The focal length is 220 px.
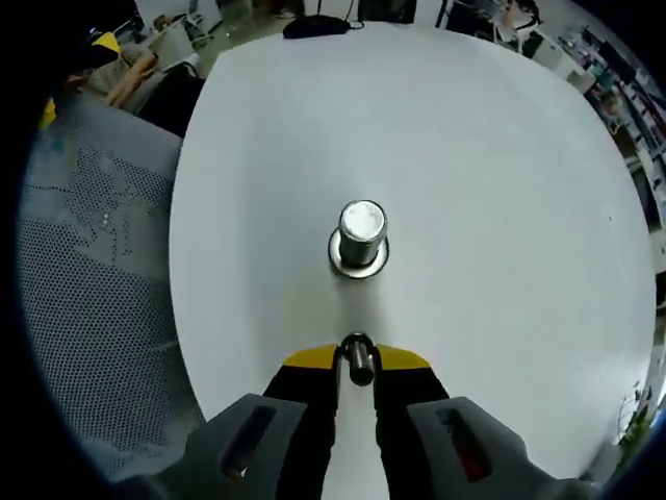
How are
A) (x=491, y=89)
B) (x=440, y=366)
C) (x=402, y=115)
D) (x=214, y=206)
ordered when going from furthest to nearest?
(x=491, y=89), (x=402, y=115), (x=214, y=206), (x=440, y=366)

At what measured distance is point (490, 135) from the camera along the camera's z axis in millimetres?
176

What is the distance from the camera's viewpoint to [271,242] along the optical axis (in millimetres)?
151

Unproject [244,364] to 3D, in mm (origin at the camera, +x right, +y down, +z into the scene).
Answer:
(-75, 83, 131)

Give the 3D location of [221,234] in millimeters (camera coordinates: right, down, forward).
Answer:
(-100, -12, 153)

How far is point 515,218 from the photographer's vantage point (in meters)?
0.16

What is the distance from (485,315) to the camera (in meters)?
0.14

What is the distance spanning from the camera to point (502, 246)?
150mm

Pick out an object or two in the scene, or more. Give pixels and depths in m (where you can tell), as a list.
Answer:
- white bench [500,208]: 0.157 m
- washer [358,363]
- stud [360,236]: 0.082 m

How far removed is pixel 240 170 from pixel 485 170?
0.22 metres

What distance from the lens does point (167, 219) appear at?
0.17 metres

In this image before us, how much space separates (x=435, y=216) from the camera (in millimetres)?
155

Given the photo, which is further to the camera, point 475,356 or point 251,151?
point 251,151

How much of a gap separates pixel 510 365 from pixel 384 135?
22.7 cm

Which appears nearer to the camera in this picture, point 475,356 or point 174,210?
point 475,356

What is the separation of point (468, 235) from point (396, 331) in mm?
90

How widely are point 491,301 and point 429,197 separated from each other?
96 millimetres

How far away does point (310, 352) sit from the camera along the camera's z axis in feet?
0.31
